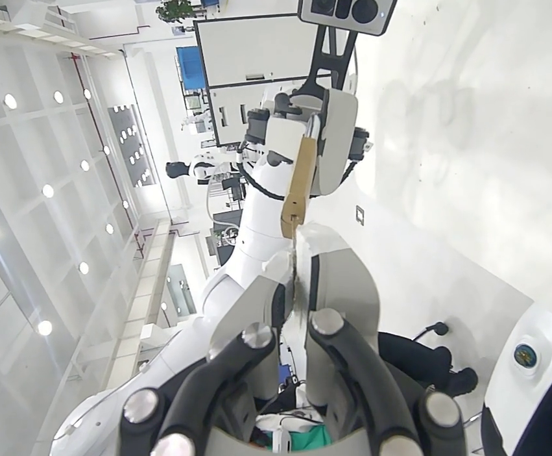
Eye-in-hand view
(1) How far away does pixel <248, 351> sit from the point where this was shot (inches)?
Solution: The distance from the camera to pixel <248, 351> is 3 in.
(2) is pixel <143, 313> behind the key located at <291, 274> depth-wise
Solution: yes
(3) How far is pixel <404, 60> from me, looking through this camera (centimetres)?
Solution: The distance between the lens and pixel <404, 60> is 38 cm.
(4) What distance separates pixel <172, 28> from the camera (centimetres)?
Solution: From where the picture was taken, pixel <172, 28> is about 543 cm away.
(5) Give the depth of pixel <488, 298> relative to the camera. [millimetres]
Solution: The range from the camera to pixel <488, 298> is 1112 mm.
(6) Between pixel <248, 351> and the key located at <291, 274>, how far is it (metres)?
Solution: Pixel <248, 351> lies at a distance from the key located at <291, 274> of about 0.04 m.
